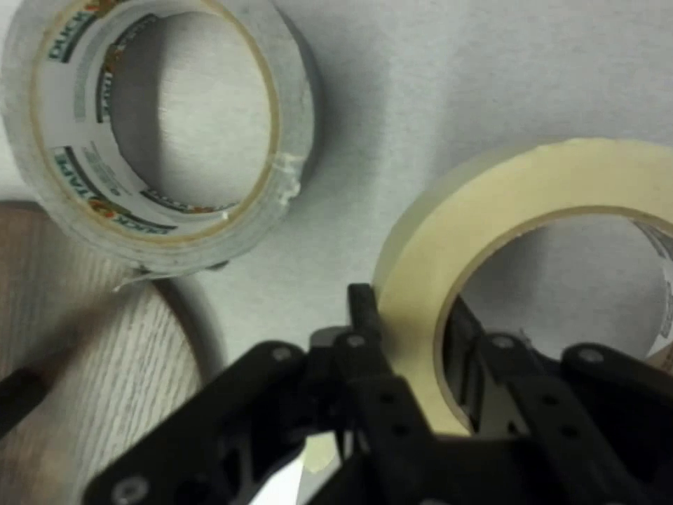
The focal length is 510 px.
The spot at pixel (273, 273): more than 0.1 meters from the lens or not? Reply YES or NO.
YES.

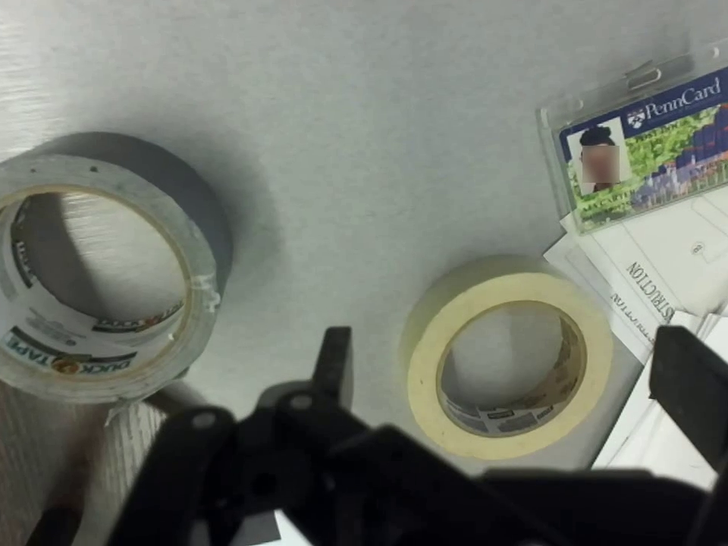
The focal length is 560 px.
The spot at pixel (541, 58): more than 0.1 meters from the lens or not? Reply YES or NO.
YES.

